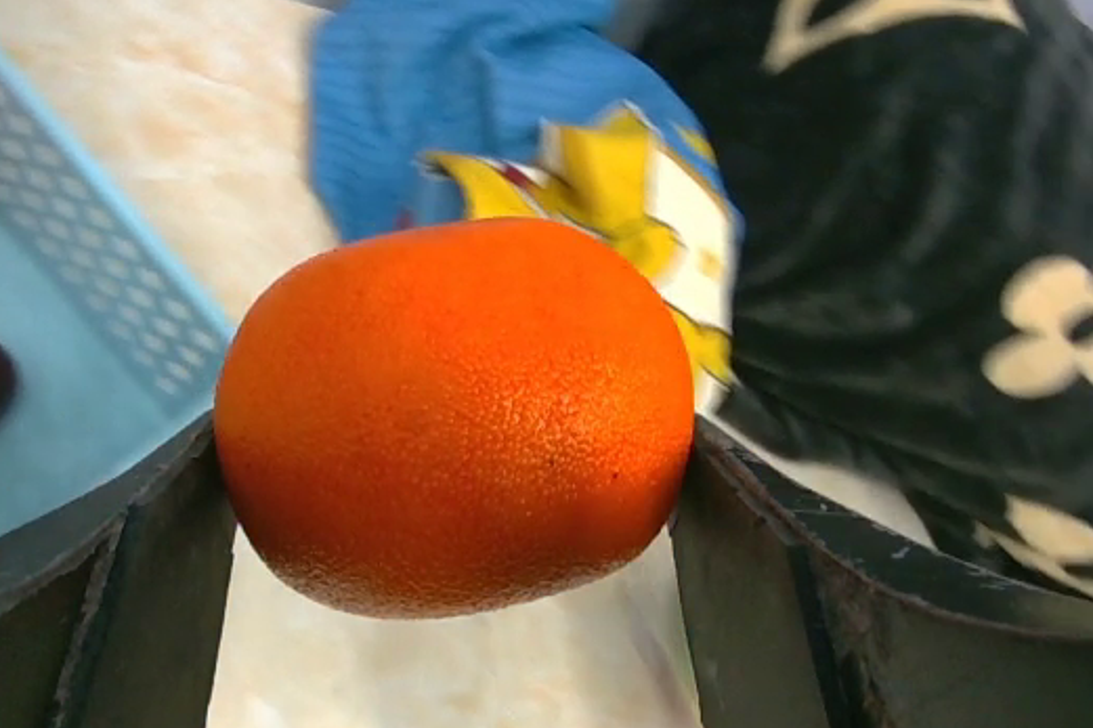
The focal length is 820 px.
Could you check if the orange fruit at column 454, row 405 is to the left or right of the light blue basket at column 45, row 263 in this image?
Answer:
right
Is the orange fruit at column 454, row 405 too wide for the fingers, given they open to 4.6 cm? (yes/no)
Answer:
yes
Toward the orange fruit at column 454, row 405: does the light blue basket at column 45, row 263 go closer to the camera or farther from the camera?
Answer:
closer
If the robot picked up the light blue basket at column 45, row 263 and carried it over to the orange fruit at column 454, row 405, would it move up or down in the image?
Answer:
down
